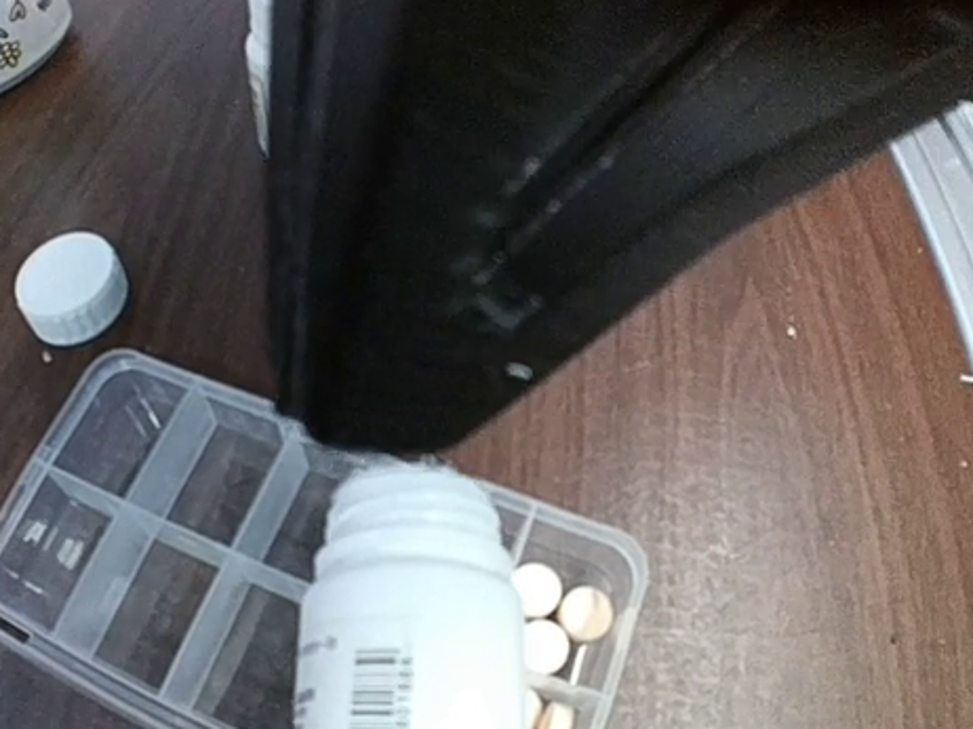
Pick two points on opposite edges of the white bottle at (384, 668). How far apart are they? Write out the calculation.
Actual span ≈ 2.9 cm
Endpoints: (298, 668), (523, 668)
Apparent span = 523 - 298 = 225 px
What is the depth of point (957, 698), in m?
0.129
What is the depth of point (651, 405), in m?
0.167
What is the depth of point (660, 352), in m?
0.174
